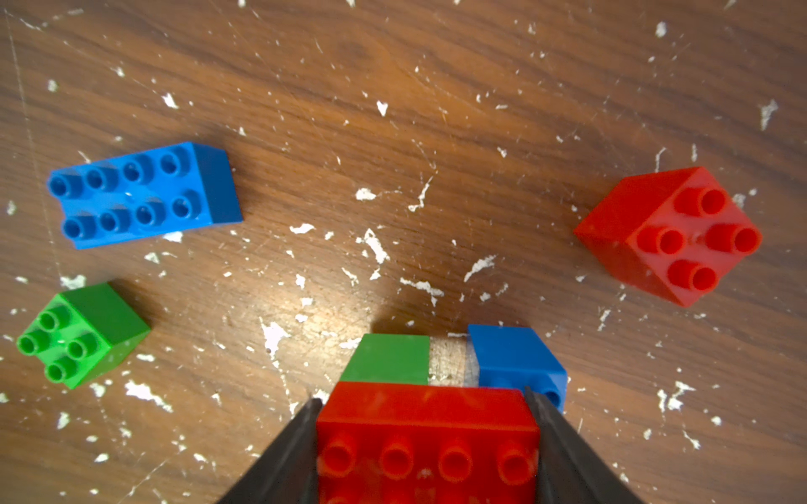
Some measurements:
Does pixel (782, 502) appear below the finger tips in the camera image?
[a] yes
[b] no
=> [a] yes
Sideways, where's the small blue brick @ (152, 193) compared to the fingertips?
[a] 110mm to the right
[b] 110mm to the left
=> [b] 110mm to the left
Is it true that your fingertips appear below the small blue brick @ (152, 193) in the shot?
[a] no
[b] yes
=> [b] yes
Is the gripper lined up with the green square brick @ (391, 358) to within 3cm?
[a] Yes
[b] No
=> [a] Yes
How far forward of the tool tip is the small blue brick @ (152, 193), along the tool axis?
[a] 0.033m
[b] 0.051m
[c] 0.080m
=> [b] 0.051m
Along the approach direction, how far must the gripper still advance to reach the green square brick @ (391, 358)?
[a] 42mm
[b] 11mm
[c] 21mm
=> [c] 21mm
